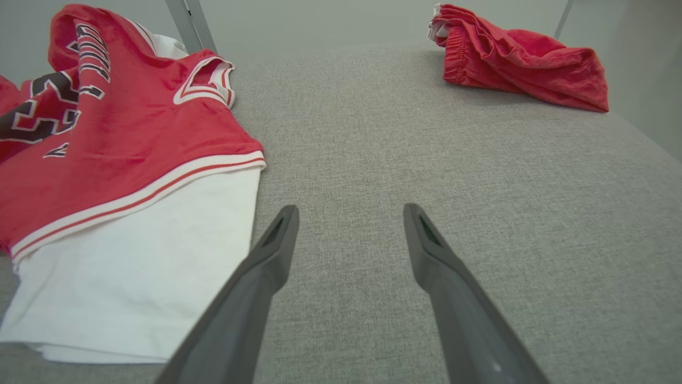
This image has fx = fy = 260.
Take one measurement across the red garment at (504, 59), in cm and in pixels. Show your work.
True size ≈ 19.4 cm
Edges: (429, 36), (606, 92)
Apparent size = √((606 − 429)² + (92 − 36)²) = 186 px
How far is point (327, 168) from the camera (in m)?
0.197
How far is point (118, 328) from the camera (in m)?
0.131
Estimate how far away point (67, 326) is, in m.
0.129
